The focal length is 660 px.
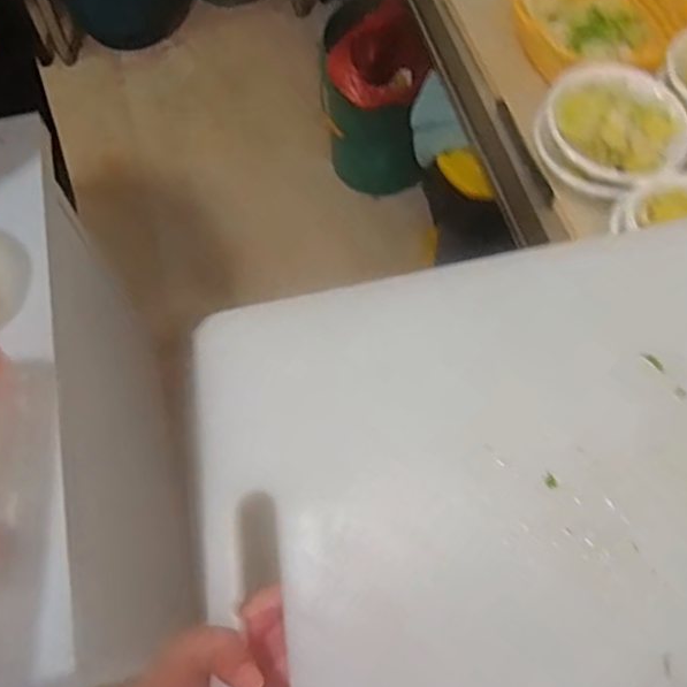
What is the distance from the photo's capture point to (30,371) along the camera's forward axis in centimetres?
73.3

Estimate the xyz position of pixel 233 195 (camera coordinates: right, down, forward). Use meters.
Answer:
(-0.331, -0.444, 2.020)

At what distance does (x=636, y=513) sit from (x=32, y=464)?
564 millimetres

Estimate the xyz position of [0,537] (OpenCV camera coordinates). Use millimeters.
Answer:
(-317, 180, 605)

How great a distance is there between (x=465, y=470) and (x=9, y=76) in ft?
3.425

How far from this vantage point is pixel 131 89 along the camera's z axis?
1964mm

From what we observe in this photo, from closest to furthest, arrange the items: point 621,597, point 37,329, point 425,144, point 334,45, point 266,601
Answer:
point 621,597 < point 266,601 < point 37,329 < point 425,144 < point 334,45

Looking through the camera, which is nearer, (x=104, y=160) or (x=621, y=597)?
(x=621, y=597)

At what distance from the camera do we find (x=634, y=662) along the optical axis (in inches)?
11.82

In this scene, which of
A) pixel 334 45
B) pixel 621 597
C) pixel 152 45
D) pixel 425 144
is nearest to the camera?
pixel 621 597

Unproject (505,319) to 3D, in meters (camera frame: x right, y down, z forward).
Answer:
(0.091, -0.013, 0.374)

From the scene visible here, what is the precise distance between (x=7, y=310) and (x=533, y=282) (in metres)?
0.621

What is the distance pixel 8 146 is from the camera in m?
0.858

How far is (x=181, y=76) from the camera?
1.958 meters

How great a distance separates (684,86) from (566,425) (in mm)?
633

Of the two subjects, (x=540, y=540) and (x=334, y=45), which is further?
(x=334, y=45)

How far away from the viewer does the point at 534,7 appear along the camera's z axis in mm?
916

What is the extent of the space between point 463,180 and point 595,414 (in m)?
0.871

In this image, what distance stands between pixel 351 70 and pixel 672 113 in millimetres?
795

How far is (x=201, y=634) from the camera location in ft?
1.088

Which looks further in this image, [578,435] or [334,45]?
[334,45]

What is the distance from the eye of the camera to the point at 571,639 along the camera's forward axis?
1.028ft

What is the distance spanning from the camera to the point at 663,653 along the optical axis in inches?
11.79
